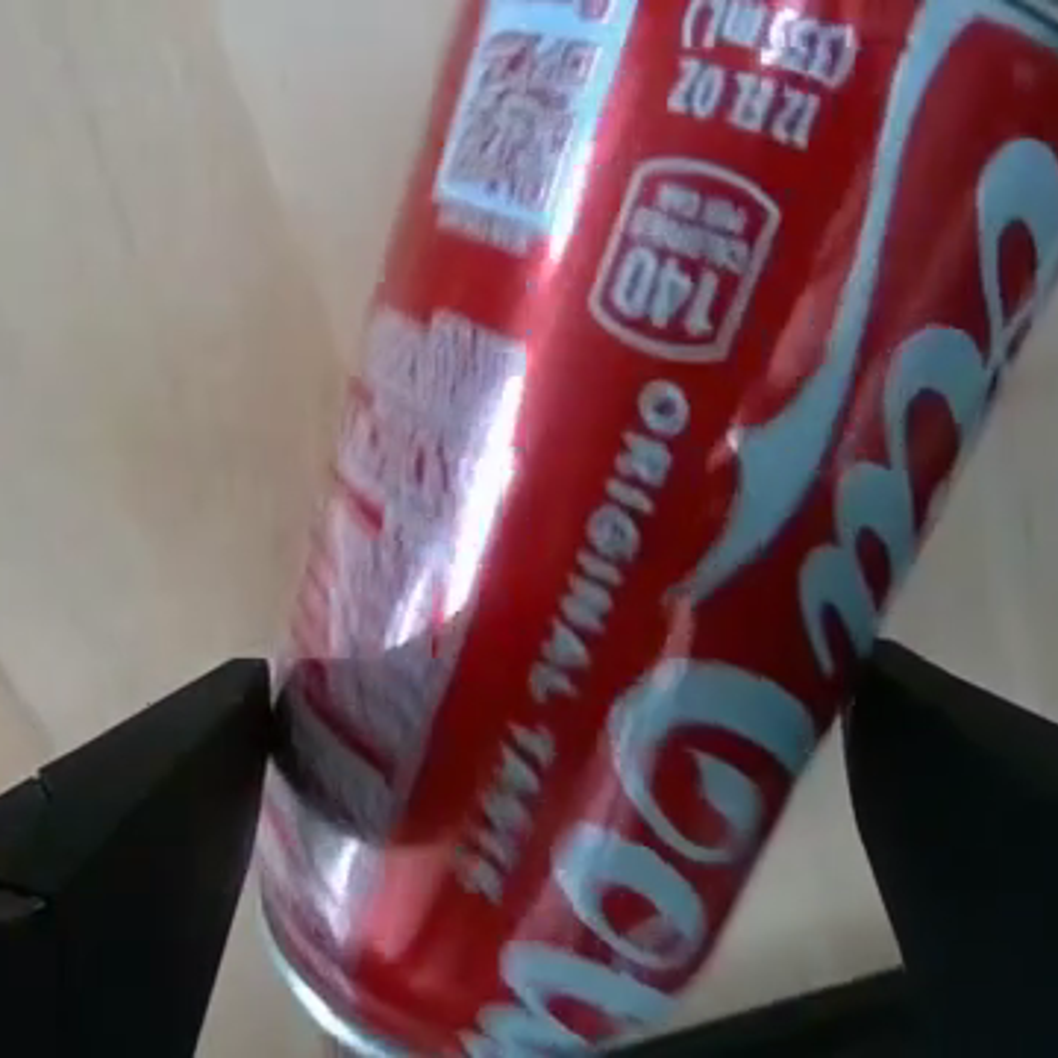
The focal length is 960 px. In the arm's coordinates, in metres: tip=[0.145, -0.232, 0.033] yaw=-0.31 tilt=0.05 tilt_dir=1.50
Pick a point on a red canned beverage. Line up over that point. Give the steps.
Red canned beverage: at (668, 530)
Spot straight below the gripper: (526, 702)
Gap right in the picture ≈ 0.009 m
Gap up in the picture ≈ 0.028 m
Picture right, in the arm's axes = (cos(yaw), sin(yaw)) = (cos(-0.31), sin(-0.31)) = (0.952, -0.305)
Picture up, in the arm's axes = (-sin(yaw), cos(yaw)) = (0.305, 0.952)
Move = gap right · picture right + gap up · picture up = 0.009 · (0.952, -0.305) + 0.028 · (0.305, 0.952) = (0.017, 0.024) m
New position = tip + move = (0.145, -0.232) + (0.017, 0.024) = (0.162, -0.208) m
Length of the move = √(0.017² + 0.024²) = 0.029 m
Lined up to begin with (within 0.02 m)? 0.029 ≥ 0.02, so no
